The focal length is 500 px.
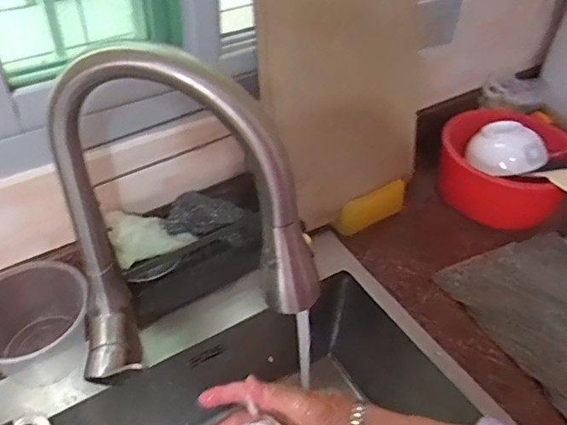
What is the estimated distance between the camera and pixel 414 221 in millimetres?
812

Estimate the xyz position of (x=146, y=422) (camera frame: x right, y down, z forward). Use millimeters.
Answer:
(-208, 316, 749)

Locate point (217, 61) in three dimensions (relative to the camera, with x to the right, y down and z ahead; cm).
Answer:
(-8.2, -18.9, 60.4)

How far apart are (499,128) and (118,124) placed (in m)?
0.580

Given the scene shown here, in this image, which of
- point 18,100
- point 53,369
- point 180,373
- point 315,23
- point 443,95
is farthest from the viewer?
point 443,95

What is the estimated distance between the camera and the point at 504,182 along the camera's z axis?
755 mm

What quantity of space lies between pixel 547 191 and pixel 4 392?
30.02 inches

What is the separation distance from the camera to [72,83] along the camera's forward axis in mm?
345

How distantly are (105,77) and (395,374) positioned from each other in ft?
2.062

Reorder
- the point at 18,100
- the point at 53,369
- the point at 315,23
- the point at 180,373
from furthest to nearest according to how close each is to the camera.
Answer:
the point at 180,373
the point at 315,23
the point at 53,369
the point at 18,100

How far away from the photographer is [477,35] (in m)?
0.857

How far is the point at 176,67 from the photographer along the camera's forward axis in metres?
0.321

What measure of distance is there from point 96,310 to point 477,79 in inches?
30.62

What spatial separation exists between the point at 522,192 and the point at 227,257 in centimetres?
43.8

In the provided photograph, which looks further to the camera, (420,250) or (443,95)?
(443,95)

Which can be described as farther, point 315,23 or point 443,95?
point 443,95

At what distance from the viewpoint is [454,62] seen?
86.9 centimetres

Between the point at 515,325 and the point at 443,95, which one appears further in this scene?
the point at 443,95

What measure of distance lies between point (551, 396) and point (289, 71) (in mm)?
501

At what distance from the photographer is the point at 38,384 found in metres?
0.586

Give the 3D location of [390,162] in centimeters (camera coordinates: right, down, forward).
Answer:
(17.1, -8.3, 81.8)

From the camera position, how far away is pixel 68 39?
1469 mm

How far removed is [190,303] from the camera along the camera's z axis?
69.3 cm
